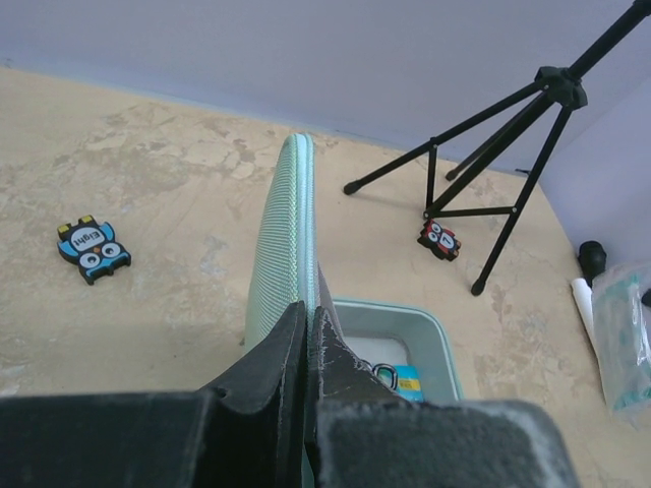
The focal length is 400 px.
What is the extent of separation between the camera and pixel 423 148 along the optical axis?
55.9cm

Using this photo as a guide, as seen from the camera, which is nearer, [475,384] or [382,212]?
[475,384]

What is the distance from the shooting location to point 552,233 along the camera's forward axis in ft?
2.756

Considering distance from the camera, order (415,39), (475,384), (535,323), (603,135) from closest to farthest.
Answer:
(475,384) < (415,39) < (535,323) < (603,135)

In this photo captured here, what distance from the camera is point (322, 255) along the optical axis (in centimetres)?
55.9

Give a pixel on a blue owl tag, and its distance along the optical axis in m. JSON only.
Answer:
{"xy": [92, 247], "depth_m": 0.415}

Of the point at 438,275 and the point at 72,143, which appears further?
the point at 438,275

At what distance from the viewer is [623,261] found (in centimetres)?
77.4

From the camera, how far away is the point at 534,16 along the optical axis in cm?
61.2

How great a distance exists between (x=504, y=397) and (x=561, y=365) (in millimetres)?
155

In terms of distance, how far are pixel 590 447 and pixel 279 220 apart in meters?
0.640

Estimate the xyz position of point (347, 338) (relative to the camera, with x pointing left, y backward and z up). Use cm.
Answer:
(-1.9, -49.7, -11.4)

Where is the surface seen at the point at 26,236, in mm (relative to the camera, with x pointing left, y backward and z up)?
(321, -412, 12)

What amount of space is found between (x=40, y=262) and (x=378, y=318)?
1.211 feet

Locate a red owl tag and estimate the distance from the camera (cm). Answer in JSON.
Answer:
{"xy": [440, 240], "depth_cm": 64.9}

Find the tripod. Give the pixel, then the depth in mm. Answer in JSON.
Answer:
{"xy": [500, 147], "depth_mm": 551}

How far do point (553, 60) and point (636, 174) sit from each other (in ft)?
0.953

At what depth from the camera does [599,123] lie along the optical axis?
84.1 centimetres

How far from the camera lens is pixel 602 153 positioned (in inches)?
32.68

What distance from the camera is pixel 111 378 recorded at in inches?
14.85
